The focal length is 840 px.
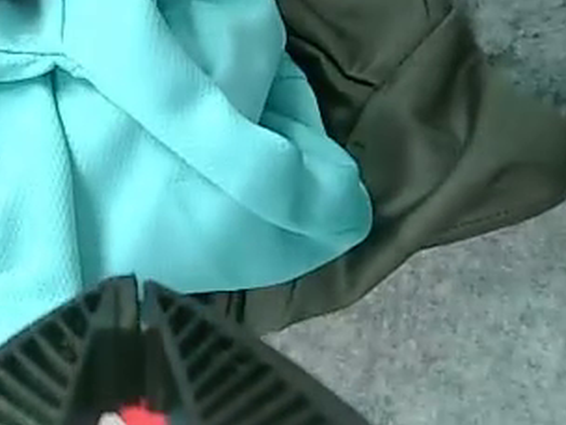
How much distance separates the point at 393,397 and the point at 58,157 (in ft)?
0.475

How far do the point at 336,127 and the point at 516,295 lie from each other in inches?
3.03

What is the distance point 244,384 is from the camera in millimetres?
105

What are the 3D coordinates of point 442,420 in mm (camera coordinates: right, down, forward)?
(50, 65, 279)

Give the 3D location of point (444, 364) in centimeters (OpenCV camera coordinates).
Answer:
(5.0, 4.8, 27.8)

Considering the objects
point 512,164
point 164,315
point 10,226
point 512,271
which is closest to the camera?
point 164,315

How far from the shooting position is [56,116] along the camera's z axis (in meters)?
0.194

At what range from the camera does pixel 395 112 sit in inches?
9.79

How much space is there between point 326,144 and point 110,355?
0.124m

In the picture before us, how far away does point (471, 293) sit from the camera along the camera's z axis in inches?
10.82

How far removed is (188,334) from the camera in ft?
0.378

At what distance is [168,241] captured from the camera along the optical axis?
200 mm

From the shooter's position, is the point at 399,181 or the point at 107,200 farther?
the point at 399,181

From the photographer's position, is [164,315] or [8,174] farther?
[8,174]

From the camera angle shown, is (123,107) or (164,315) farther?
(123,107)

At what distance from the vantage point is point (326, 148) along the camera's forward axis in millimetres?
228

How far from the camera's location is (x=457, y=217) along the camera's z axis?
247 mm

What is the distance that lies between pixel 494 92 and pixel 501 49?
1.08 inches

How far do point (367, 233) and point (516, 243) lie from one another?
0.198 ft

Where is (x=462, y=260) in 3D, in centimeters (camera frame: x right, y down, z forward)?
(5.6, 1.5, 27.4)

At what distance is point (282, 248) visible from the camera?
21.8 centimetres

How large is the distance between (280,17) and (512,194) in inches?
3.27

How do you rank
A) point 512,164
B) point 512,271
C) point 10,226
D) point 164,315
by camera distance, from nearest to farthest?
point 164,315
point 10,226
point 512,164
point 512,271
